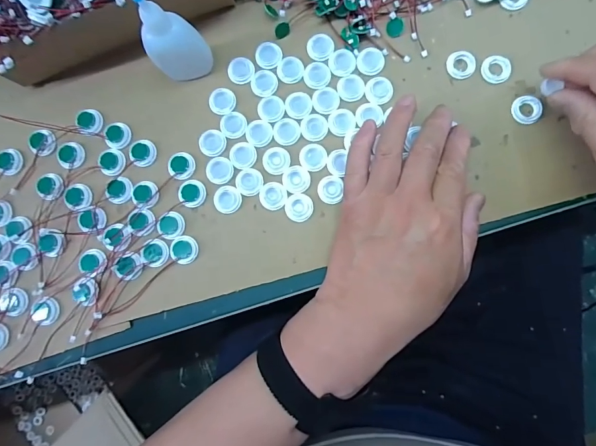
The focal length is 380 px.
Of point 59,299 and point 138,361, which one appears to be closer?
point 59,299

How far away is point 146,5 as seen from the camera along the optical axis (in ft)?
0.796

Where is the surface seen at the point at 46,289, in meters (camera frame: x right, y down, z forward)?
(-0.210, 0.055, 0.321)

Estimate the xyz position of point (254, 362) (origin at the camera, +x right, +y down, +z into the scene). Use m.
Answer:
(-0.032, 0.103, 0.286)

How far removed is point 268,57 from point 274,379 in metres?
0.256

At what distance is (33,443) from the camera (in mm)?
1037

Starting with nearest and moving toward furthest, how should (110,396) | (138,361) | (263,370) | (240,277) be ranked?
(263,370), (240,277), (110,396), (138,361)

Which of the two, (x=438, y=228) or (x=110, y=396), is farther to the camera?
(x=110, y=396)

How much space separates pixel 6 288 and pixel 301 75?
30.4 cm

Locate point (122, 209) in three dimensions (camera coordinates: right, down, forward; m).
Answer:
(-0.149, -0.012, 0.326)

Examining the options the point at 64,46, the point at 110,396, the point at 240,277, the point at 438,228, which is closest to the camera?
the point at 438,228

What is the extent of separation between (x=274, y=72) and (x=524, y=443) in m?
0.441

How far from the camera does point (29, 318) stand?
0.318 meters

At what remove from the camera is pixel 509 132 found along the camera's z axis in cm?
30.4

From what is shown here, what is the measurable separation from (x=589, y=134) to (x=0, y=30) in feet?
1.375

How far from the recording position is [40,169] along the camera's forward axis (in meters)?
0.330

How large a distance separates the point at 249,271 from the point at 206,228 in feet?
0.166

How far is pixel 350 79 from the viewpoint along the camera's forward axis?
0.314 m

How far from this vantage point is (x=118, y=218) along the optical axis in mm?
325

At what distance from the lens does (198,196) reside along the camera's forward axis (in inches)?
12.43

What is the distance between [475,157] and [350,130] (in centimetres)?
10.4

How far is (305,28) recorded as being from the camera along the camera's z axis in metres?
0.320

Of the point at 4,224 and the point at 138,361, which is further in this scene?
the point at 138,361
